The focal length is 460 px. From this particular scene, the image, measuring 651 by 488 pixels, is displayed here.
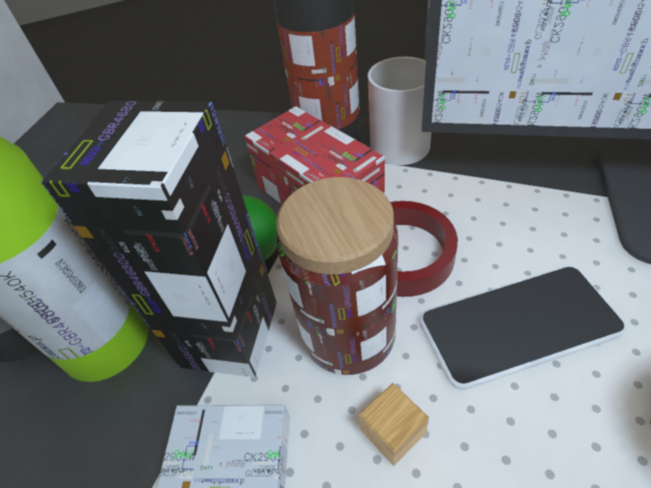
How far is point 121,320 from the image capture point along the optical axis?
0.366 metres

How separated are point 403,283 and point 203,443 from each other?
0.640ft

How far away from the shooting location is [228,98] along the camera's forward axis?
203.0cm

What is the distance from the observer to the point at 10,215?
262mm

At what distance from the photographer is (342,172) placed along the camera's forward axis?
414mm

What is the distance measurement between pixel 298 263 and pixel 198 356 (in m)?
0.141

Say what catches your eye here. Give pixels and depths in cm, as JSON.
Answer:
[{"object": "box", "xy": [171, 228], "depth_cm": 23.8}, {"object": "block", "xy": [393, 423], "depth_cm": 30.2}, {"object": "jar", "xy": [341, 272], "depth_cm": 26.3}, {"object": "phone", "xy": [519, 326], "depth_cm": 36.6}]

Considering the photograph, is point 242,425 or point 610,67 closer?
point 242,425

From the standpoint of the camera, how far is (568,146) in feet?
1.683

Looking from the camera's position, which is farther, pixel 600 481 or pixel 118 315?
pixel 118 315

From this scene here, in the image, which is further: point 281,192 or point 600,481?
point 281,192

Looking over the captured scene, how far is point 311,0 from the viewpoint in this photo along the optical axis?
40.5 centimetres

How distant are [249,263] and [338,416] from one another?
5.17 inches

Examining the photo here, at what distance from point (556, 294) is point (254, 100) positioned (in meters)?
1.819

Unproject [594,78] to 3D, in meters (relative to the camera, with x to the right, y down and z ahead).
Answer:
(0.214, -0.132, 0.367)

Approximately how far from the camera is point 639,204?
0.433 metres

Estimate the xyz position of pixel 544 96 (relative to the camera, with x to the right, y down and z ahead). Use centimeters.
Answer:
(18.3, -12.3, 38.6)

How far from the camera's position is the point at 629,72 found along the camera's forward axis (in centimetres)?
35.8
